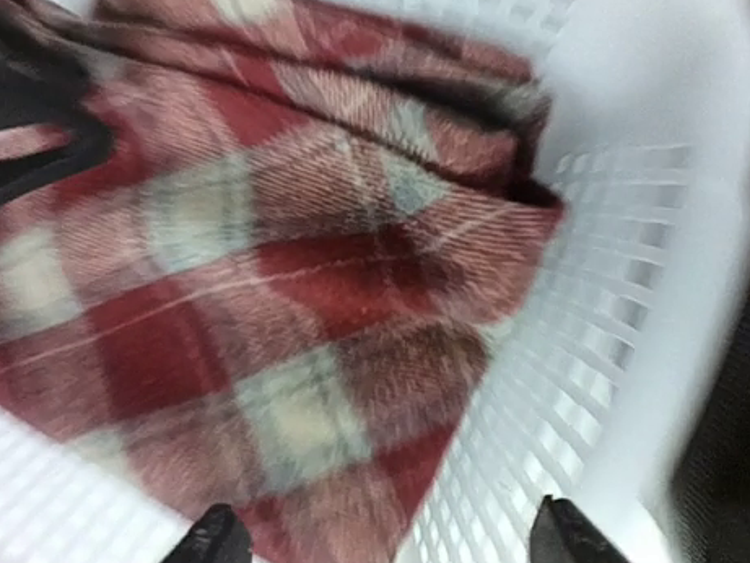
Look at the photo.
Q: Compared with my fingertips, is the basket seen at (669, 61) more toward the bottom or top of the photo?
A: The basket seen at (669, 61) is nearer the top of the photo than the fingertips.
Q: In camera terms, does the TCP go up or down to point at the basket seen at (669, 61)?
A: In the picture, up.
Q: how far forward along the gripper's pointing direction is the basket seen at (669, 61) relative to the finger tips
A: Something like 7.2 cm.
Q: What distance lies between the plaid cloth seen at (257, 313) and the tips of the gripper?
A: Close to 11.5 cm.
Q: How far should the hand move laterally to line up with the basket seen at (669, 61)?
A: About 7.2 cm right.
